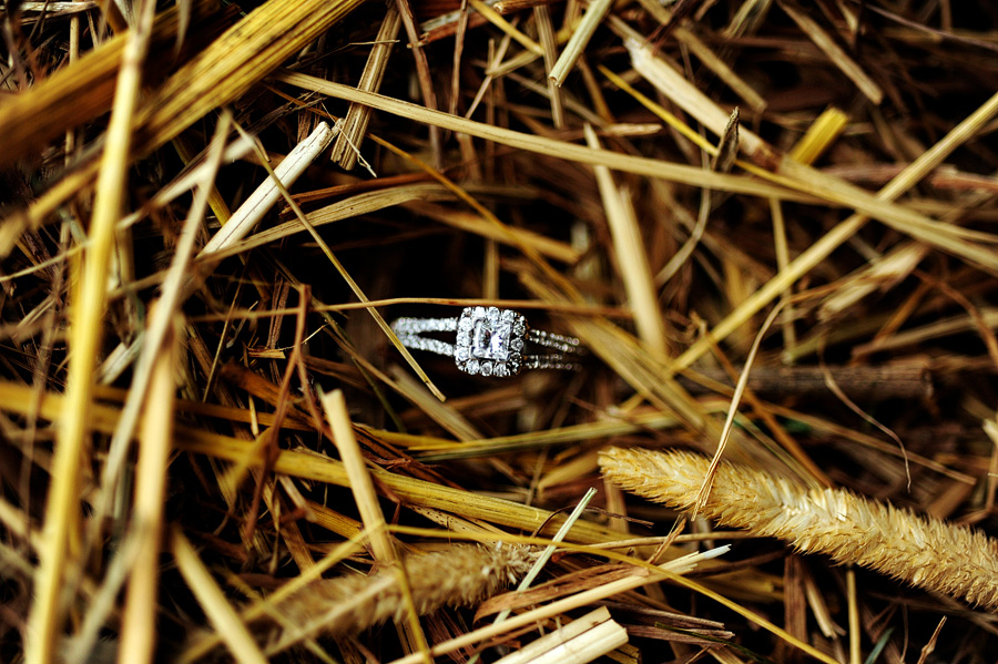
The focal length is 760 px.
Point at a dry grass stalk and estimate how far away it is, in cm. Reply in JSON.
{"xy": [545, 143], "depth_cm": 8.0}
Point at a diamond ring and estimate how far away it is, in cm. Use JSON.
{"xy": [489, 343], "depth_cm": 7.8}
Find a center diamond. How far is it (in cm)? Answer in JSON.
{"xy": [490, 341], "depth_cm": 7.8}
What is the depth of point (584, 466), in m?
0.09
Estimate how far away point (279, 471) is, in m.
0.07
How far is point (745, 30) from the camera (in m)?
0.09
